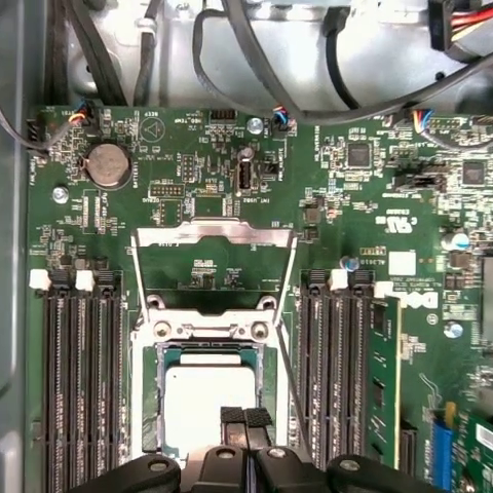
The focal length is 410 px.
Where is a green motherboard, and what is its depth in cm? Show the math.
Pixel: (189, 210)
Edge pixels: (28, 300), (484, 300)
Apparent size = 484 - 28 = 456 px
Real size ≈ 22.5 cm
Distance = focal length × real size / apparent size = 410 × 22.5 / 456 = 20.2 cm
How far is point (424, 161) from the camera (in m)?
0.201
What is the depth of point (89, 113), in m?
0.184
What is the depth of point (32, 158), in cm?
19.8
